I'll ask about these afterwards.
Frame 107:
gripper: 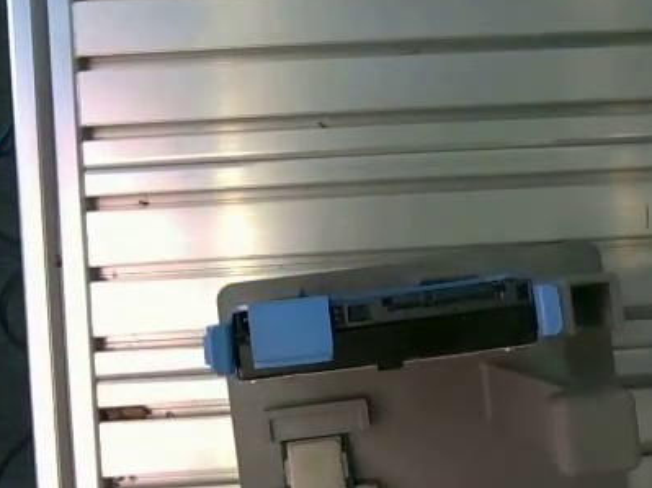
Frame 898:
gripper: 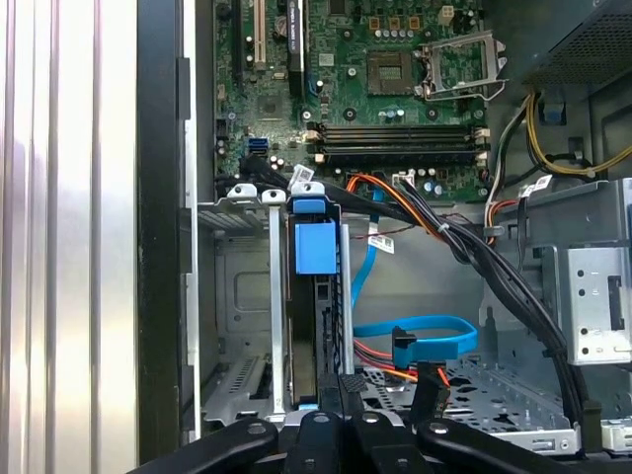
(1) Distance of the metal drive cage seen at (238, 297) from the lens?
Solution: approx. 35.3 cm
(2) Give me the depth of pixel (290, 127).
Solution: approx. 34.8 cm
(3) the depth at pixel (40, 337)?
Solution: approx. 34.7 cm
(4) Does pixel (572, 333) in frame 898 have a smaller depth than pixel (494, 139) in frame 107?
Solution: yes
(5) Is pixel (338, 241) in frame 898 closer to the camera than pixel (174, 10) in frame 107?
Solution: yes
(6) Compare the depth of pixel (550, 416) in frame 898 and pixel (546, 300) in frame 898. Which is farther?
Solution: pixel (546, 300) in frame 898
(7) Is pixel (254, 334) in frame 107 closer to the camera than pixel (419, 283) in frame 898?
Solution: yes
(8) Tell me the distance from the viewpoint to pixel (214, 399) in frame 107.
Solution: approx. 36.2 cm
